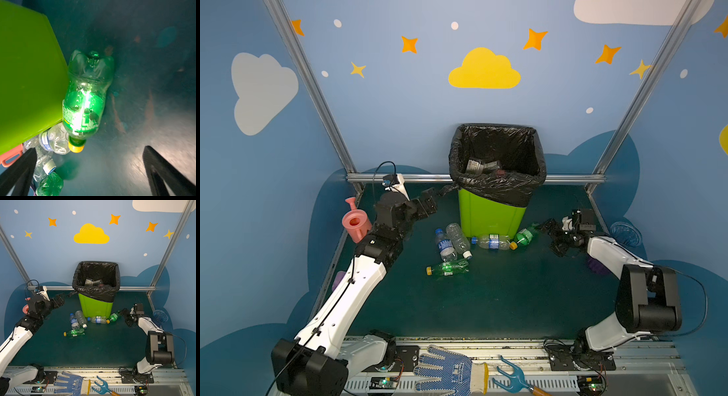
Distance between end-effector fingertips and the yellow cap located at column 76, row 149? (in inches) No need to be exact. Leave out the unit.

4

